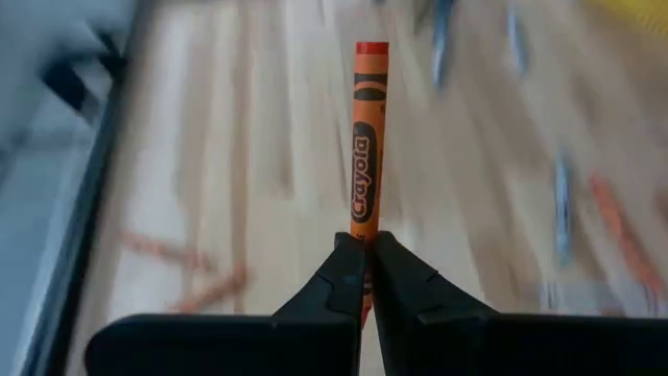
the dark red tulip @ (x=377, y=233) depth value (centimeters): Not found.
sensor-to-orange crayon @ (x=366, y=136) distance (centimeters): 9
